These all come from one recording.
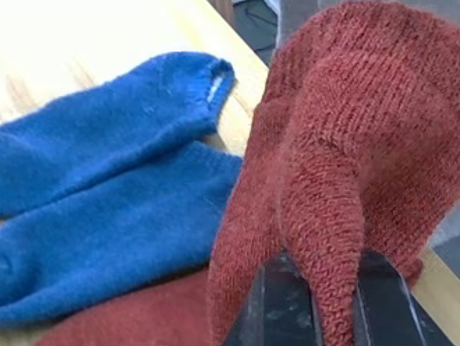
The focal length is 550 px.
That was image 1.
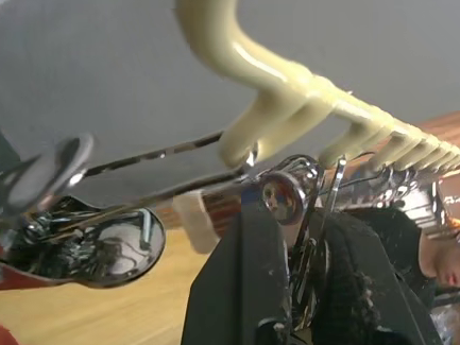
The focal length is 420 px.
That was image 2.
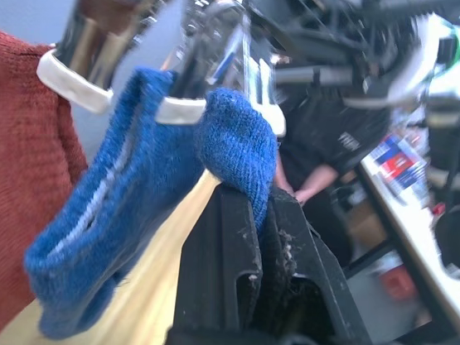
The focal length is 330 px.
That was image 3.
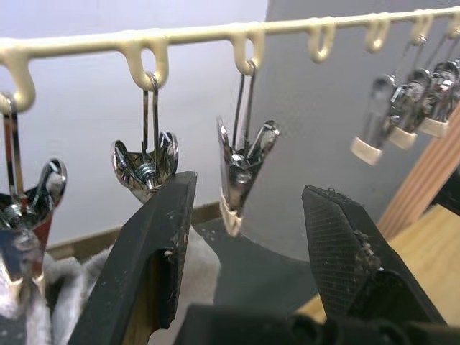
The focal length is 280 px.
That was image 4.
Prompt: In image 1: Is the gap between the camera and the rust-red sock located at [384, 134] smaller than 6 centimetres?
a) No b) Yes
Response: a

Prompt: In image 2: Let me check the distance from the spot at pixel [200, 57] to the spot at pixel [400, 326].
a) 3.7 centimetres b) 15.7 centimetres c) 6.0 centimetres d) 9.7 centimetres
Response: c

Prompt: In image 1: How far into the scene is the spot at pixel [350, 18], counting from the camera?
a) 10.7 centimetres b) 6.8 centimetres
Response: a

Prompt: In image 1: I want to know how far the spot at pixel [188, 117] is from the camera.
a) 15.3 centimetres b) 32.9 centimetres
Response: b

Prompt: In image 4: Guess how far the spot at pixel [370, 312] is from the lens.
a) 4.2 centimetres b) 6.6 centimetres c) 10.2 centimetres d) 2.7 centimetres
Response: b

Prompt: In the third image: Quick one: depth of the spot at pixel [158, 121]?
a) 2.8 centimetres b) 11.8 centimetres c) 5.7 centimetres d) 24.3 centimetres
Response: b

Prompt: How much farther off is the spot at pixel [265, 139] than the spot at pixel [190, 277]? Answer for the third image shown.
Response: 2.0 centimetres

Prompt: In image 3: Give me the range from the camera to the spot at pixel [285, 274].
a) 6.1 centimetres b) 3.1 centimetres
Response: a

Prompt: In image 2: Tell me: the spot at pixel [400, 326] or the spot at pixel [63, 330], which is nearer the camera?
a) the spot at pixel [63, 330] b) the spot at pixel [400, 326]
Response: b

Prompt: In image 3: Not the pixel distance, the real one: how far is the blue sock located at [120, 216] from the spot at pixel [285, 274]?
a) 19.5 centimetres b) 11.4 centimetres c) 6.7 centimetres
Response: c

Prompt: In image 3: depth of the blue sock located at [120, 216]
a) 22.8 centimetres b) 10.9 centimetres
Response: b

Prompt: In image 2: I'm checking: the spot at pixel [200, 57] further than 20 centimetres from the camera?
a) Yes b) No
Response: b

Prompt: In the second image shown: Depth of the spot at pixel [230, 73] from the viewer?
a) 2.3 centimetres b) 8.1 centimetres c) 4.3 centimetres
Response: b

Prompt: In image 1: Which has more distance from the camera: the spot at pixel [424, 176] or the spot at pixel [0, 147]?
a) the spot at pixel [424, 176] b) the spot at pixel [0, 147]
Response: b

